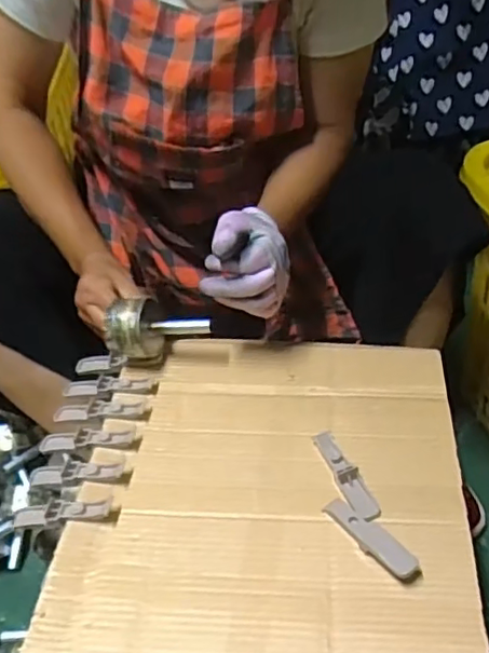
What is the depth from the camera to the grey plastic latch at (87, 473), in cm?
57.4
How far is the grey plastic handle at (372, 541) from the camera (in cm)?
52.3
